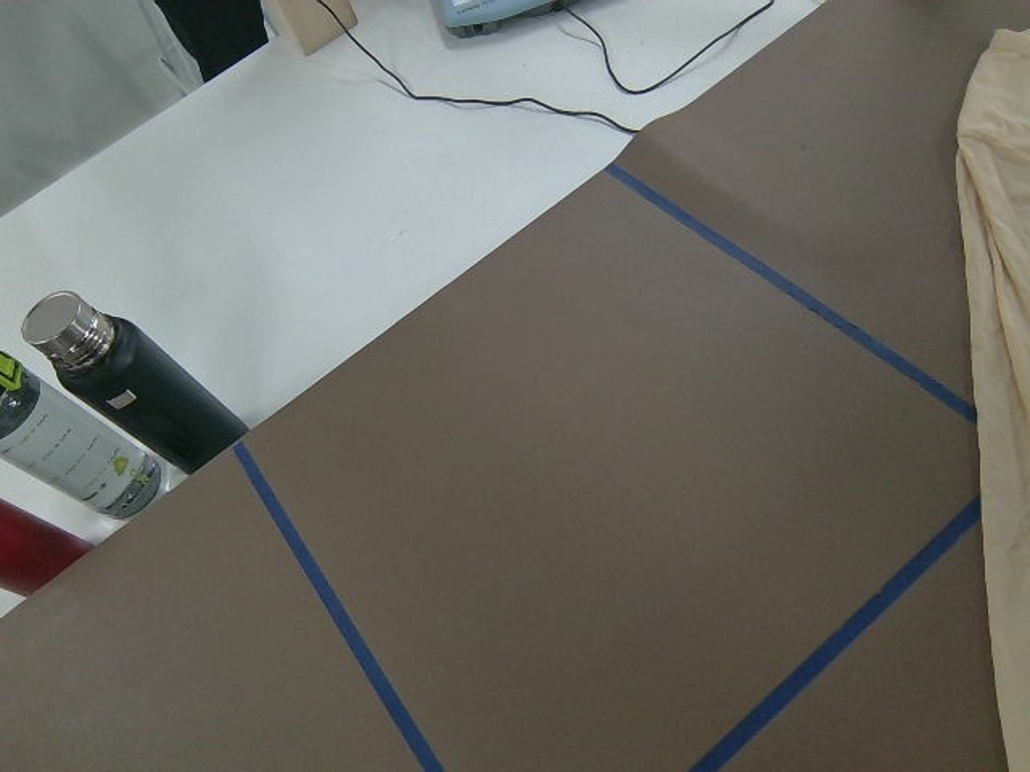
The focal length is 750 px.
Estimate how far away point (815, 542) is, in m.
0.463
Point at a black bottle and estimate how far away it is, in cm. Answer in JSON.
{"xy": [105, 361], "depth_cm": 56.0}
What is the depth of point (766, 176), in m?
0.625
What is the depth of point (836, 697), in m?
0.417
